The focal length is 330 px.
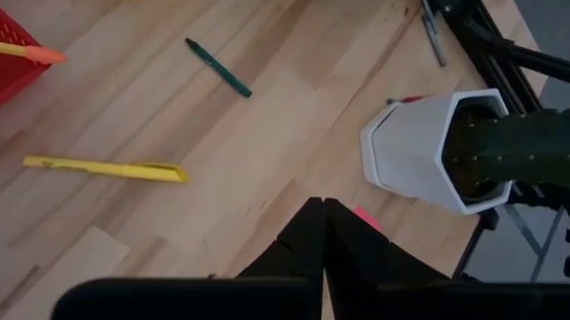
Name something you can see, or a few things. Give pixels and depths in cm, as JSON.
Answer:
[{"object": "pencil", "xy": [12, 47], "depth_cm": 23.9}]

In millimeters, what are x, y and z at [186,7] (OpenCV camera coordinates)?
(-103, -160, 351)

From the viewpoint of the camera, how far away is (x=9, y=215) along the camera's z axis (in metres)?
0.286

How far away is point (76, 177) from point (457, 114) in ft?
1.270

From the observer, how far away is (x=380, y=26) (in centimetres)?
46.9

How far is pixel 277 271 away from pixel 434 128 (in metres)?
0.325

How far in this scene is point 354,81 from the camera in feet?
1.472

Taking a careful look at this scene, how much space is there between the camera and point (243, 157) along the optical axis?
1.242 feet

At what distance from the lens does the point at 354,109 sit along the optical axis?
0.449 metres

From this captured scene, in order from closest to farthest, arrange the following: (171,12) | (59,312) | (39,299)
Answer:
(59,312)
(39,299)
(171,12)

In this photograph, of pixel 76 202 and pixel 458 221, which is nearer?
pixel 76 202

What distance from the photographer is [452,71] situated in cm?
53.7

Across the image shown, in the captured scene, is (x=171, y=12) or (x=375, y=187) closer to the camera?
(x=171, y=12)

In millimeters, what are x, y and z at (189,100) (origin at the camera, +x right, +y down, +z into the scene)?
(-99, -63, 352)

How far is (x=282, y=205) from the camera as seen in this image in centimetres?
40.1

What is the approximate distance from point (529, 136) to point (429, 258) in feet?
0.987

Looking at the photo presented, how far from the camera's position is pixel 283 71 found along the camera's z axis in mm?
401

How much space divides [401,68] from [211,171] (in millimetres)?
318
